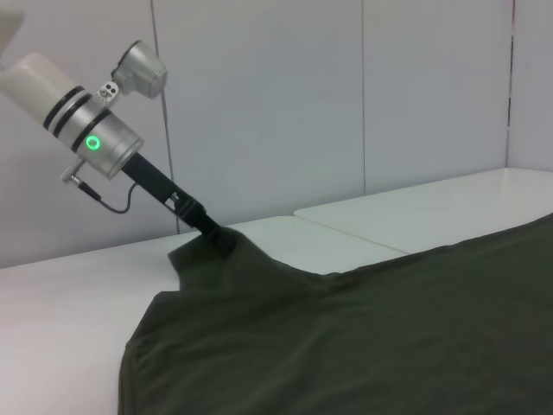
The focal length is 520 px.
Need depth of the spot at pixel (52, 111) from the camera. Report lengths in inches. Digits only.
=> 21.8
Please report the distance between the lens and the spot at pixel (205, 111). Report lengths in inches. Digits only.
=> 33.2
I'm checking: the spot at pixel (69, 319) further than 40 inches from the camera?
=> No.
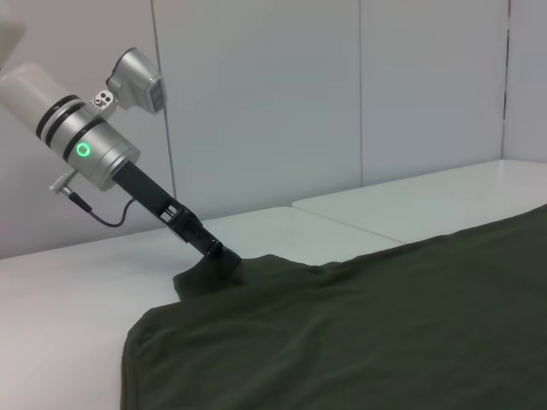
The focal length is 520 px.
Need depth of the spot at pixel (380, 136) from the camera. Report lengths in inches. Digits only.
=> 41.2
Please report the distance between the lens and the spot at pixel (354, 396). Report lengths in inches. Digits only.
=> 14.1
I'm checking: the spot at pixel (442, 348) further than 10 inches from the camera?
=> Yes.
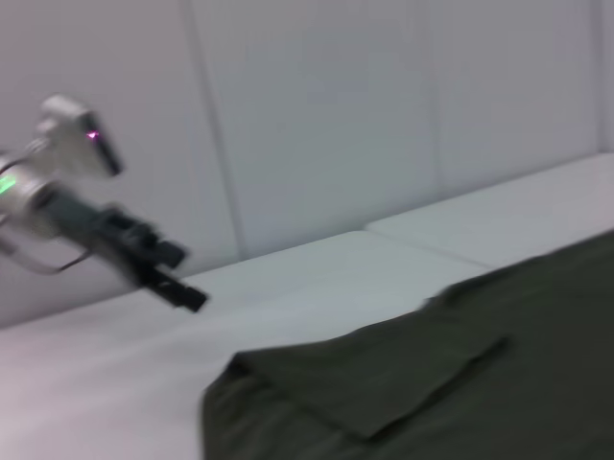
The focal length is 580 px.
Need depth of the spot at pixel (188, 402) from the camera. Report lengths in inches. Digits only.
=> 19.5
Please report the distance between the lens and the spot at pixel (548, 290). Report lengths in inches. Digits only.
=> 23.6
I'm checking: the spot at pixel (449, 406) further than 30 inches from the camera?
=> No.
